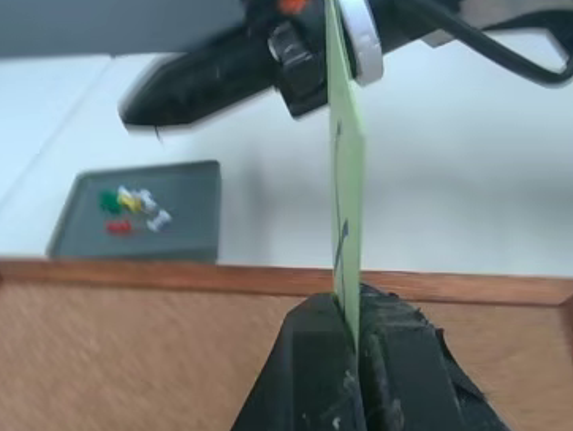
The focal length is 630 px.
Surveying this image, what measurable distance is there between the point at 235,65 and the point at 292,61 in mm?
27

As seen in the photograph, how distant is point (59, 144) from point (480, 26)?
305 mm

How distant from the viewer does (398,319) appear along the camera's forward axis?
0.254 feet

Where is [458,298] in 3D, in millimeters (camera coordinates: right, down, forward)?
(74, 36, 266)

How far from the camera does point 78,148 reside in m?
0.45

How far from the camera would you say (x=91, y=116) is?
1.614 feet

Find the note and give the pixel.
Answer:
(344, 176)

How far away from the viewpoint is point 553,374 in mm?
229

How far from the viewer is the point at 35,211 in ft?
1.25

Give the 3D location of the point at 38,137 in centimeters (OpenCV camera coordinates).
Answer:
(-18.4, -5.8, 46.8)

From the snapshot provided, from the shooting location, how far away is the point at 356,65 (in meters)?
0.28

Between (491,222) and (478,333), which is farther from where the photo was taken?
(491,222)

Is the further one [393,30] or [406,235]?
[406,235]

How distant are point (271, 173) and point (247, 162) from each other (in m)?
0.02

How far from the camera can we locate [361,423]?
0.204ft

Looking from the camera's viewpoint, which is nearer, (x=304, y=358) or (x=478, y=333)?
(x=304, y=358)

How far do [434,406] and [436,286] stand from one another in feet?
0.70

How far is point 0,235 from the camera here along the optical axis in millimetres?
364
